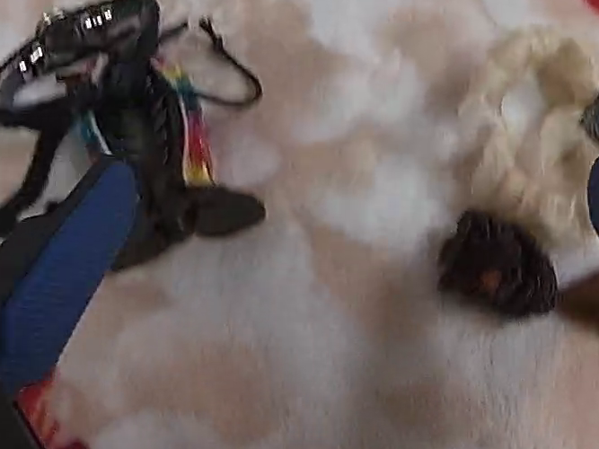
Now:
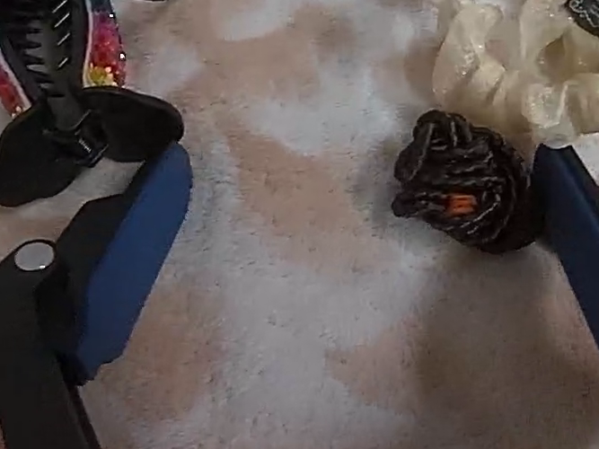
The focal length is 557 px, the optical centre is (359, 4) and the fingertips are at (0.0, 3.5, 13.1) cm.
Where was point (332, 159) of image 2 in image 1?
[386, 243]
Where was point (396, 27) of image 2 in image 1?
[440, 137]
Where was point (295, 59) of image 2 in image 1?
[355, 160]
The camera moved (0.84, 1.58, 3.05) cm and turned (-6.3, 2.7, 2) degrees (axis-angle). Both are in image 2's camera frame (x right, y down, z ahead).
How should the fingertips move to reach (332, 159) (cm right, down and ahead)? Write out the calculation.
Match in image 1: (386, 243)
Lens distortion: too large to triangulate
Estimated depth ≈ 12.1 cm
Right of the camera = (x - centre x) * depth / focal length = (332 - 359) * 12.1 / 557 = -0.6 cm
Down from the camera = (y - centre y) * depth / focal length = (159 - 4) * 12.1 / 557 = 3.4 cm
From the fingertips = (right, down, depth) - fingertips = (-0.6, 3.4, 12.1) - (0.0, 3.5, 13.1) = (-0.6, -0.1, -1.0) cm
Between the fingers? yes
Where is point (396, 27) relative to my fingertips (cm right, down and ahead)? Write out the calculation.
Match in image 1: (440, 137)
Lens distortion: too large to triangulate
Estimated depth ≈ 14.4 cm
Right of the camera = (x - centre x) * depth / focal length = (396 - 359) * 14.4 / 557 = 1.0 cm
Down from the camera = (y - centre y) * depth / focal length = (27 - 4) * 14.4 / 557 = 0.6 cm
From the fingertips = (right, down, depth) - fingertips = (1.0, 0.6, 14.4) - (0.0, 3.5, 13.1) = (1.0, -2.9, 1.3) cm
Between the fingers? no
